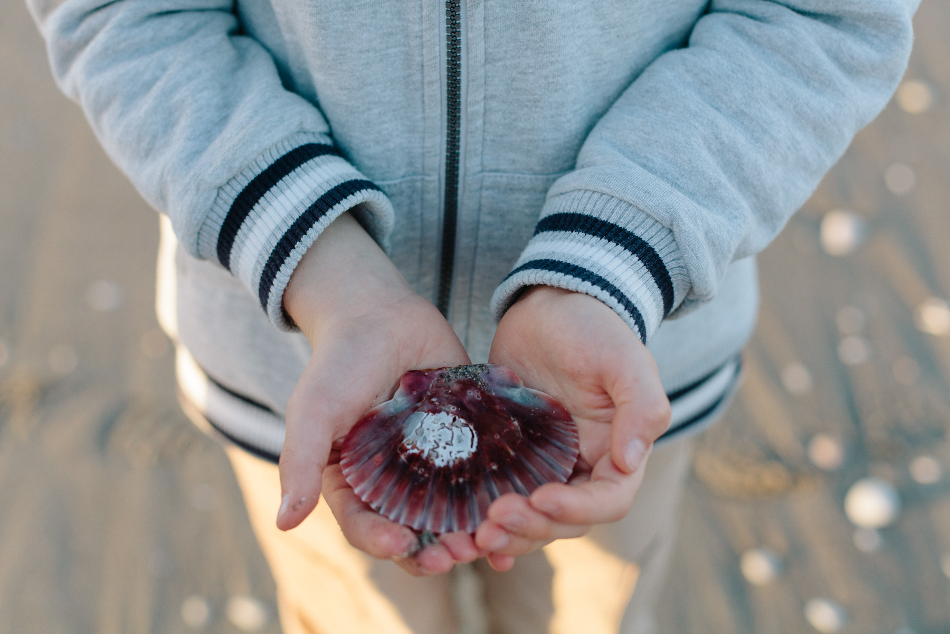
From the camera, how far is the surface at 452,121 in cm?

Looking through the camera, the surface at 452,121 is about 38.2 centimeters away.

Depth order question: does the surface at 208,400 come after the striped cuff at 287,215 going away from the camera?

Yes.

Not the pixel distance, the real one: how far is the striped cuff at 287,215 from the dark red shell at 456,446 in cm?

The segment joining the striped cuff at 287,215 and the dark red shell at 456,446 has a length of 10.8 centimeters.

